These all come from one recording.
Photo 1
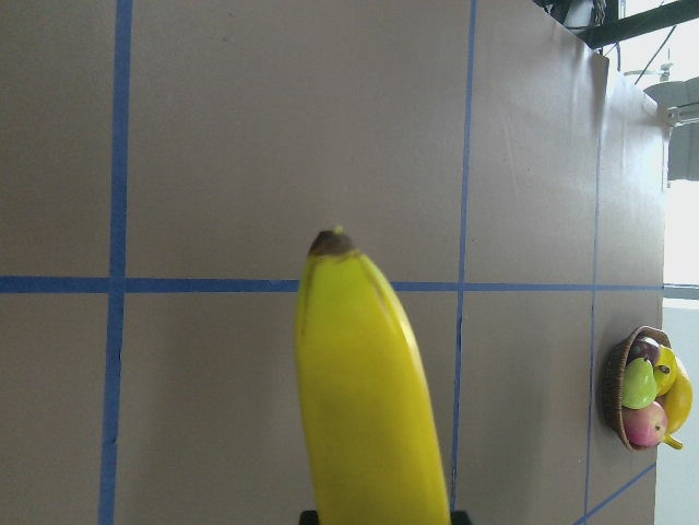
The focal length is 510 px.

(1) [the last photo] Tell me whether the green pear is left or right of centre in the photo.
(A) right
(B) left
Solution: A
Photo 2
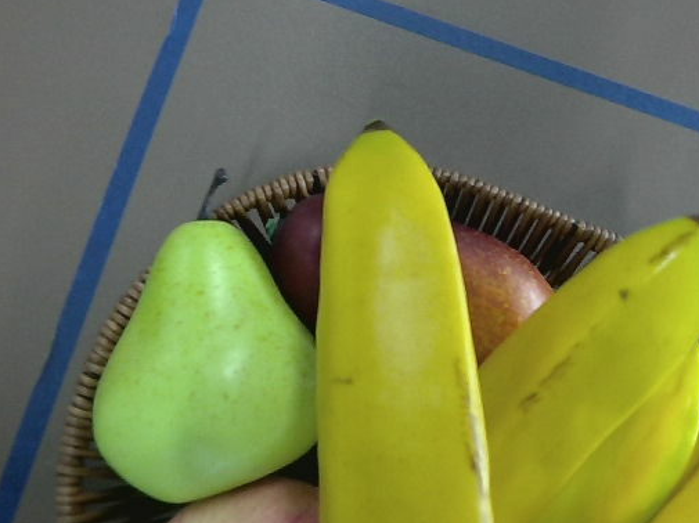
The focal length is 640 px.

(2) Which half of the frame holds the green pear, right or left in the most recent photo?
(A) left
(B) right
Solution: A
